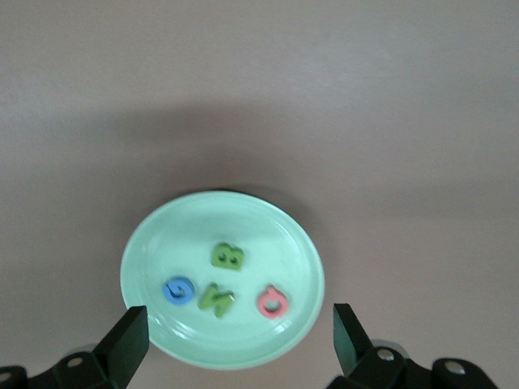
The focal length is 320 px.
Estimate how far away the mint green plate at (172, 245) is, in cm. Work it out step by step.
True span ≈ 19.7 cm
Edge pixels: (121, 280), (323, 280)
Span in pixels = 323 - 121 = 202 px
Distance = focal length · true span / span in pixels = 320 · 19.7 / 202 = 31.2 cm
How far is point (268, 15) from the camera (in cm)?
26.2
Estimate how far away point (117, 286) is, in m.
0.337
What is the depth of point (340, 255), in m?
0.325
